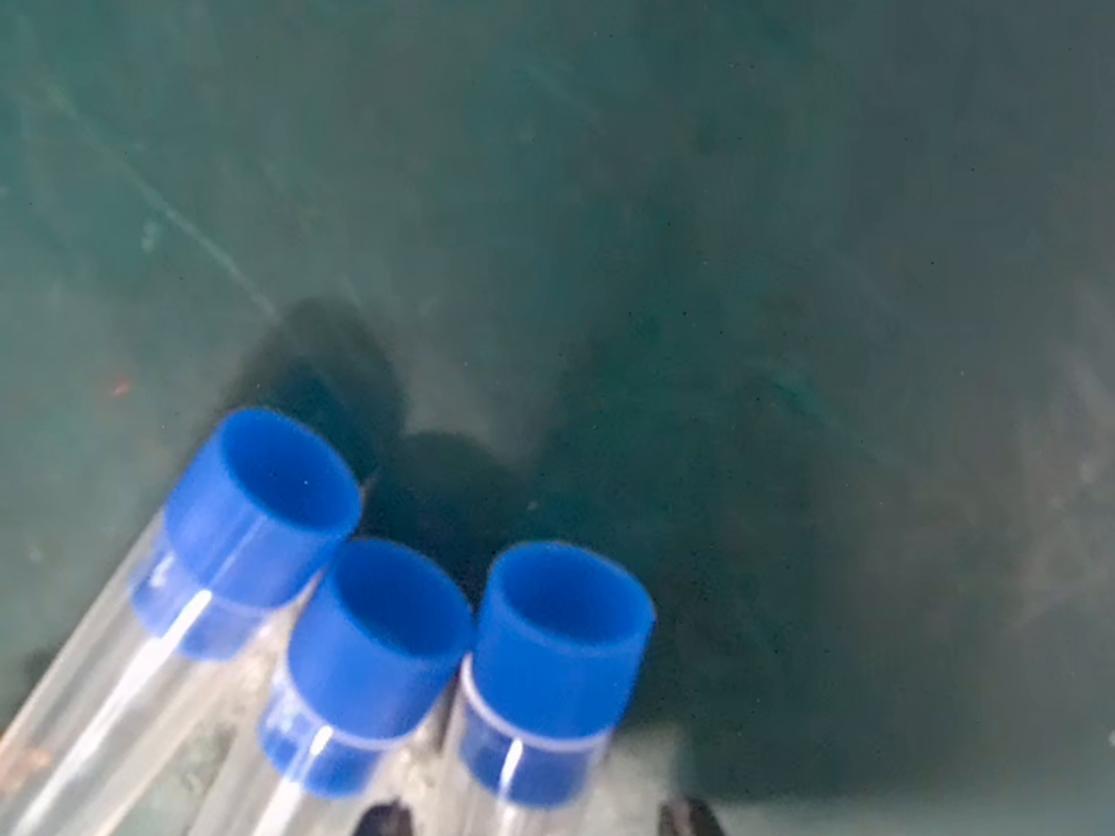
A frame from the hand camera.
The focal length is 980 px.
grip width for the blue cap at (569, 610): 1.5 cm
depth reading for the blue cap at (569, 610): 8.9 cm
